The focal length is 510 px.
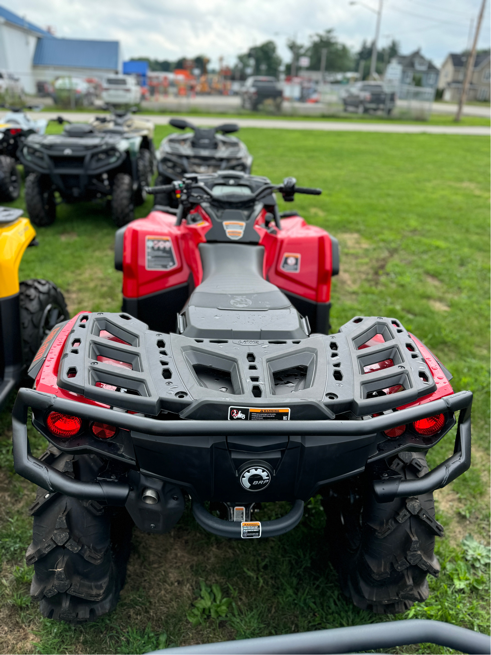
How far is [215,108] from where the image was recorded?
81.0ft

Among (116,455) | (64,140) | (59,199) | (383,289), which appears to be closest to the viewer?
(116,455)

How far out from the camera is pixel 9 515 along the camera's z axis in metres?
2.48

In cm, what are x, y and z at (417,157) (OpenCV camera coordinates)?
(443, -439, 1322)

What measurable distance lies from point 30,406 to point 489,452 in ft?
9.06

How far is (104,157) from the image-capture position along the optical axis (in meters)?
6.21

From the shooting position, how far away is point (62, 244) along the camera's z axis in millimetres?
6109

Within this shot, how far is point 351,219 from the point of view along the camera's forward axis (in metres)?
7.42

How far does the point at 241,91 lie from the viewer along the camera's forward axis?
30.9 m

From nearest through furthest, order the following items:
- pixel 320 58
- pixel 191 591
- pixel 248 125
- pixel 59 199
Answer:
pixel 191 591, pixel 59 199, pixel 248 125, pixel 320 58

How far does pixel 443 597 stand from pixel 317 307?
1.77 m

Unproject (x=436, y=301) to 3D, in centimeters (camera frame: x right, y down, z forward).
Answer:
(192, -26, 513)

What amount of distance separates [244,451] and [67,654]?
45.4 inches

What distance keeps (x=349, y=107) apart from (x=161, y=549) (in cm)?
2950

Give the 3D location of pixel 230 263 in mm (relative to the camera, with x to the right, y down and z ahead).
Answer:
(-83, -347, 2777)

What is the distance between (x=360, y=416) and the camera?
1530 millimetres

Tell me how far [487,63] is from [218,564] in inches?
2911

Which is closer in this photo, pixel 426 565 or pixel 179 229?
pixel 426 565

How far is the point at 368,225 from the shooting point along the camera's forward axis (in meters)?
7.22

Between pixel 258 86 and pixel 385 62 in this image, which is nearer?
pixel 258 86

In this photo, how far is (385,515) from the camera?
71.5 inches

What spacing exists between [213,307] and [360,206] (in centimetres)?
657
